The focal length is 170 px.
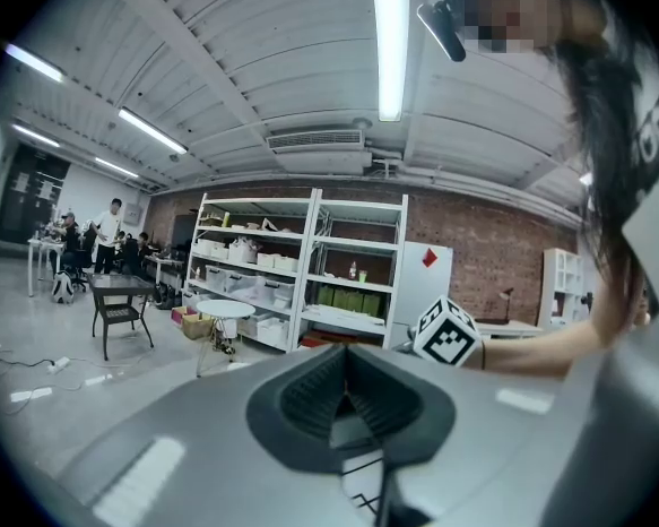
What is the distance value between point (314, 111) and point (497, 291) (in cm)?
352.2

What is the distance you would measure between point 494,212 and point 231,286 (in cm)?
395.3

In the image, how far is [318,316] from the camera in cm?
178.1

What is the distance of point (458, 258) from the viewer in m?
2.05

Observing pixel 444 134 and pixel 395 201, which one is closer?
pixel 444 134

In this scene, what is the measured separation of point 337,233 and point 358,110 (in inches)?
62.86

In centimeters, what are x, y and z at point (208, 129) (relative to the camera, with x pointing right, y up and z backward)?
(-194.5, 209.0, -197.0)

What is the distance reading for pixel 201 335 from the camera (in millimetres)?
1897

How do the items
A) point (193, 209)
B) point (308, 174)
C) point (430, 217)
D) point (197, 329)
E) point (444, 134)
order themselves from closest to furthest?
point (444, 134)
point (197, 329)
point (430, 217)
point (308, 174)
point (193, 209)

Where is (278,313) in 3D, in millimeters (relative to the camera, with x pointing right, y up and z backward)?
(-680, -670, -2190)

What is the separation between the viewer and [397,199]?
2306 mm

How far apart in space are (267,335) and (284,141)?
2433 mm

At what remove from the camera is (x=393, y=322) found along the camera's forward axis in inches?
64.46

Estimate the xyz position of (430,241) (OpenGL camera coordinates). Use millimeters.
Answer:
(1421, 312, -2167)

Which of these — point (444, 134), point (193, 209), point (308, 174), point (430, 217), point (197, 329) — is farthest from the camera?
point (193, 209)

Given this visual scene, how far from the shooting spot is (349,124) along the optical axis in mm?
1768

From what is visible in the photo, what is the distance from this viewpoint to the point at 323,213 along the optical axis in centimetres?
231.1

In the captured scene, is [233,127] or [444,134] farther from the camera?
[233,127]

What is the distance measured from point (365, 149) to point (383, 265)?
1560mm

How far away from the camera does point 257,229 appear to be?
7.231 ft

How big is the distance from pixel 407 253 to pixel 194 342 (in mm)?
2694

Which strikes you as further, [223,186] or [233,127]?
[223,186]

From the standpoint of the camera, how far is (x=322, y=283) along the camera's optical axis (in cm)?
237.5
